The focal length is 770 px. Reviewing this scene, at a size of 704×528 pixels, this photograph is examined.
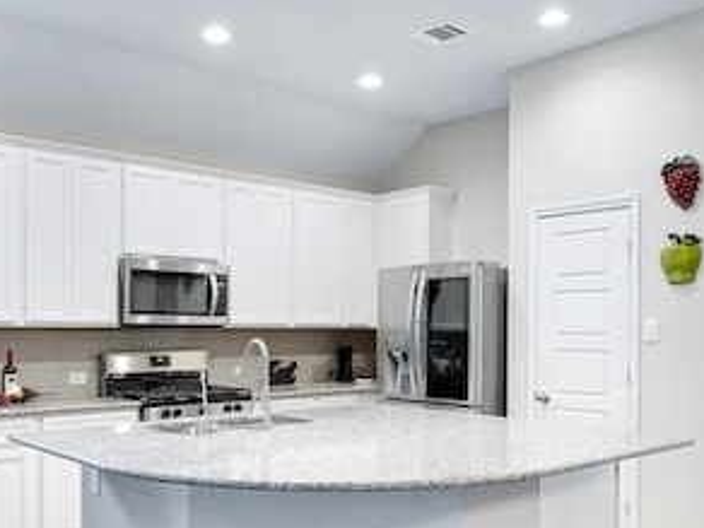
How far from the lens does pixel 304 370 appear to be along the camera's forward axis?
645 cm

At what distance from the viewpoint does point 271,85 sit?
5.51m

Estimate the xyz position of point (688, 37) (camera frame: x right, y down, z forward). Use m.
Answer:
(1.80, -1.20, 4.30)

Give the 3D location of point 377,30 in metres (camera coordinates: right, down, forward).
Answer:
(0.14, -1.33, 4.55)

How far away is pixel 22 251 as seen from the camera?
4619 millimetres

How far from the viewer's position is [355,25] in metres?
4.47

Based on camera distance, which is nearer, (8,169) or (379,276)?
(8,169)

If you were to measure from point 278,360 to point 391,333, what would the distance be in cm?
104

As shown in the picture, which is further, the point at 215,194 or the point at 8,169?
the point at 215,194

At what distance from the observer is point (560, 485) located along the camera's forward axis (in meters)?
2.98

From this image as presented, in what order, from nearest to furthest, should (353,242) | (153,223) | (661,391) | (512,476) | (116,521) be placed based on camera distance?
(512,476) < (116,521) < (661,391) < (153,223) < (353,242)

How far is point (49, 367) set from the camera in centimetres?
499

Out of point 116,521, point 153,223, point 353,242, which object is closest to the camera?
point 116,521

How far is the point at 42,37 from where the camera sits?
4.49 metres

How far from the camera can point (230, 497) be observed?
2575 millimetres

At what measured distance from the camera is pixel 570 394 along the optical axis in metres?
4.71

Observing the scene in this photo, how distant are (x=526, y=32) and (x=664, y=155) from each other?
1041 millimetres

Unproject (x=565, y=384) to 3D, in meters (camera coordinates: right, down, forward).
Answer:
(1.30, 0.75, 4.73)

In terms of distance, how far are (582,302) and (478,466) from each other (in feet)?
8.21

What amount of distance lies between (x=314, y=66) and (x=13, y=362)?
8.83 ft

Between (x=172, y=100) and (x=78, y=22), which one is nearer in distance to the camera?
(x=78, y=22)

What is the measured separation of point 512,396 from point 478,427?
1.77 m

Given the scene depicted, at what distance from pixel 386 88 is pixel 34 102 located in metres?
2.36
